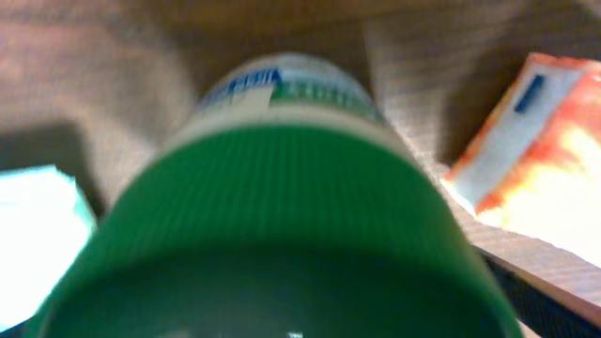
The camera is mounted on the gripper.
How would you describe where the orange-and-white tissue pack is, relative to the fingers, on all three gripper axes in centimeters? Positive means left and down and forward.
Answer: -6.7, -3.1, 0.9
